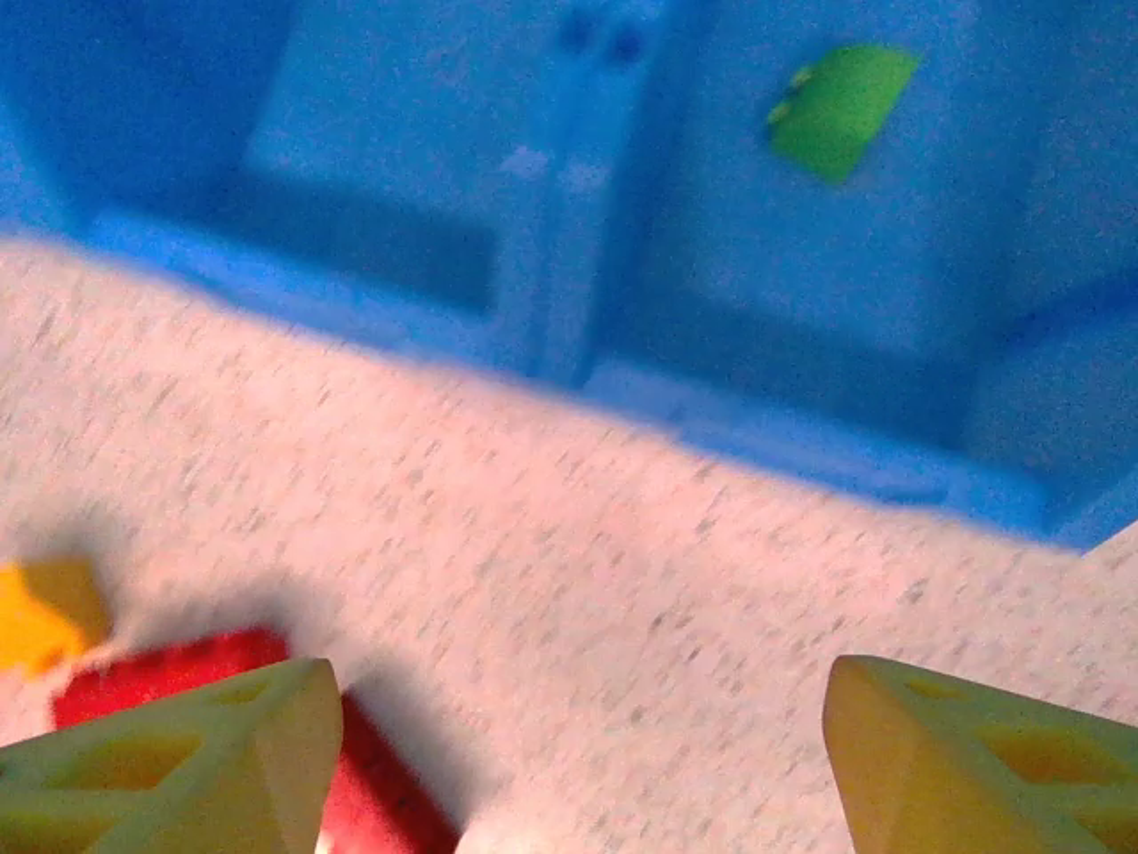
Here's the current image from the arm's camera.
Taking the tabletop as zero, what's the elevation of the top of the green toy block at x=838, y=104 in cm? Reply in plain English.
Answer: The top of the green toy block at x=838, y=104 is 3.1 centimetres above the tabletop.
